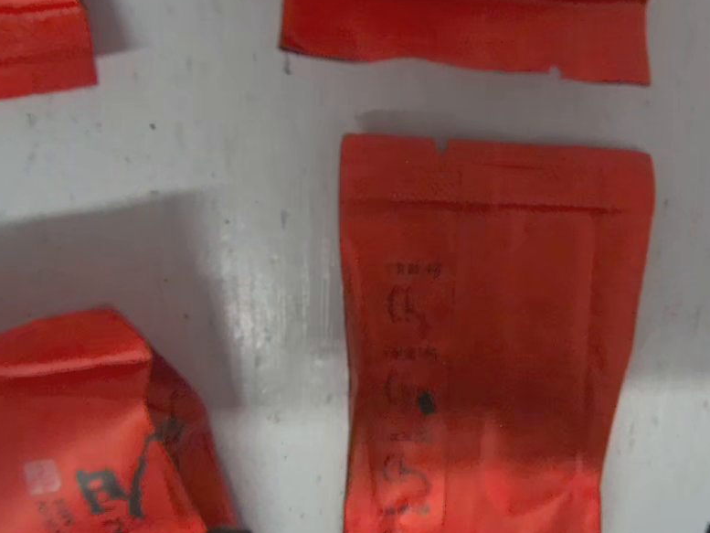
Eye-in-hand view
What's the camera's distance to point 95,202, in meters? 0.11 m
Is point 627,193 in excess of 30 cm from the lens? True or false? false
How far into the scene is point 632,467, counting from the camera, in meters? 0.13 m
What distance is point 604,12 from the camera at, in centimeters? 9 cm
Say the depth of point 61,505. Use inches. 4 in
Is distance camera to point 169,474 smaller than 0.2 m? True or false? true
